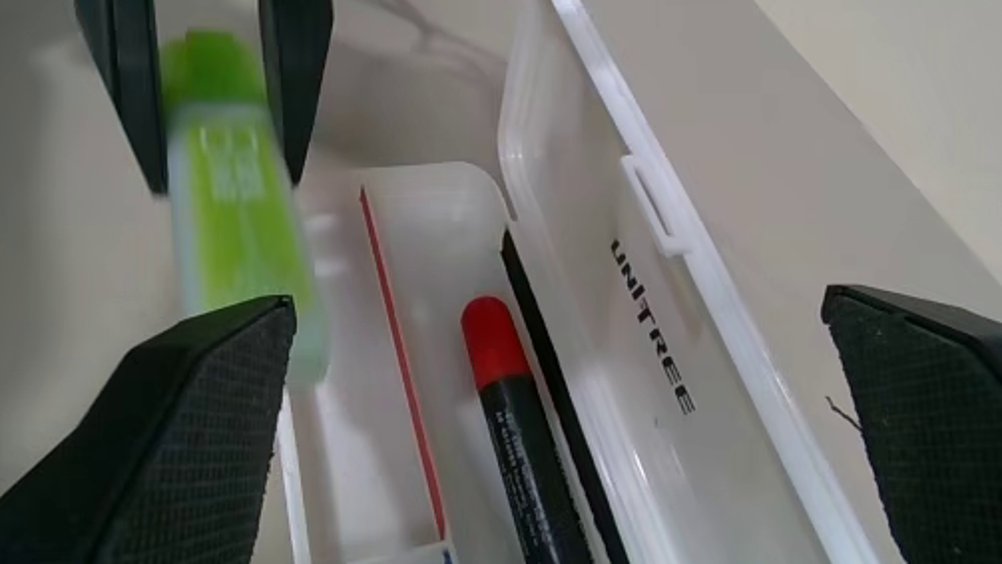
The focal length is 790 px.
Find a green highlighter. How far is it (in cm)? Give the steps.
Location: (238, 228)
Opposite edges: (174, 228), (294, 196)
Span in the image = √((294 - 174)² + (228 - 196)²) = 124 px
Real span ≈ 2.5 cm
Depth = focal length · real span / span in the image = 790 · 2.5 / 124 = 15.9 cm
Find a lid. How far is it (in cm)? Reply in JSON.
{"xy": [755, 563], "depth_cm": 17.0}
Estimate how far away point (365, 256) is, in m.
0.284
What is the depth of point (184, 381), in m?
0.071
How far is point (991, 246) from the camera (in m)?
0.357
